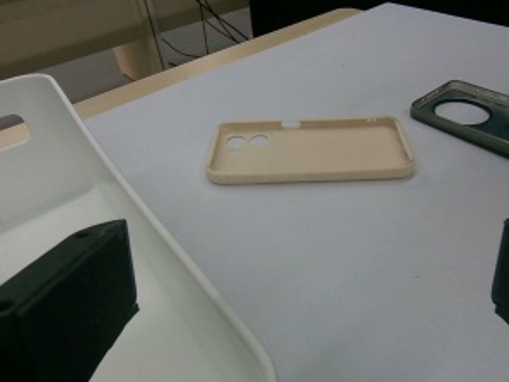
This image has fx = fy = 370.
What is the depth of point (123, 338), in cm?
20.7
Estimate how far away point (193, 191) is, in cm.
29.5
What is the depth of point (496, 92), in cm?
37.8
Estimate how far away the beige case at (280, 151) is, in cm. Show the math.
Physical size: about 17.1 cm
Endpoints: (210, 154), (409, 146)
Size in pixels = sqrt((409 - 210)^2 + (154 - 146)^2) = 199 px
Distance = focal length * physical size / size in pixels = 370 * 17.1 / 199 = 31.8 cm
